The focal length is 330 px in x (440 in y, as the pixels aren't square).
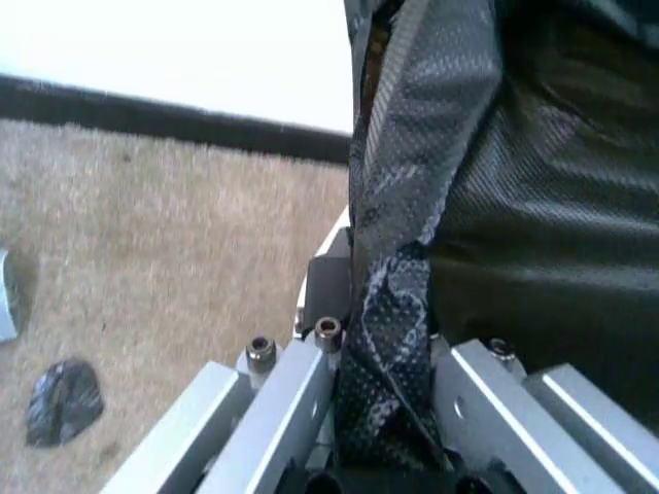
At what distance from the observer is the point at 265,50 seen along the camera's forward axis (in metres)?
0.40

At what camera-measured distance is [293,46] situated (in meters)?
0.40

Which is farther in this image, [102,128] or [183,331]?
[102,128]

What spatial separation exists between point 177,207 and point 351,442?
428 millimetres

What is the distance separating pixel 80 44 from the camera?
377mm

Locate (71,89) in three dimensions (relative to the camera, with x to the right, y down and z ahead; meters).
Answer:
(-0.321, -0.153, 0.414)

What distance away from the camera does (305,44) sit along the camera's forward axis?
0.40 m

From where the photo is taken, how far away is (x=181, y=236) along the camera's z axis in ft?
1.44

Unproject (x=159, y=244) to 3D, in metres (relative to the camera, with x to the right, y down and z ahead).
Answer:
(-0.216, -0.007, 0.426)

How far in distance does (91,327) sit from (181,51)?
25.9 centimetres

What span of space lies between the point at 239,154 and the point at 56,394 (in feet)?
1.02

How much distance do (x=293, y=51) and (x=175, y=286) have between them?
10.23 inches

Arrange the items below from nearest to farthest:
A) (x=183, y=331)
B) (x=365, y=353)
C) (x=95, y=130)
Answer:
(x=365, y=353) < (x=183, y=331) < (x=95, y=130)

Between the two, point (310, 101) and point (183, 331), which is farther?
point (310, 101)

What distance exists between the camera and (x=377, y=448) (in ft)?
0.28

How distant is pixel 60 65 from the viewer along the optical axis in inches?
15.45

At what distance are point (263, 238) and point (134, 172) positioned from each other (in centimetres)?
18.6

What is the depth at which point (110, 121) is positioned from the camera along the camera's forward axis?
448 millimetres

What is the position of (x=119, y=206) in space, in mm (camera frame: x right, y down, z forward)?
(-268, -44, 428)

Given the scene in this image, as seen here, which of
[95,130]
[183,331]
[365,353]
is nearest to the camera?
[365,353]

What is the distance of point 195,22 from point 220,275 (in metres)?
0.23

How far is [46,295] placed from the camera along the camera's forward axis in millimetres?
370

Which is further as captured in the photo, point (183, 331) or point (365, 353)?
point (183, 331)
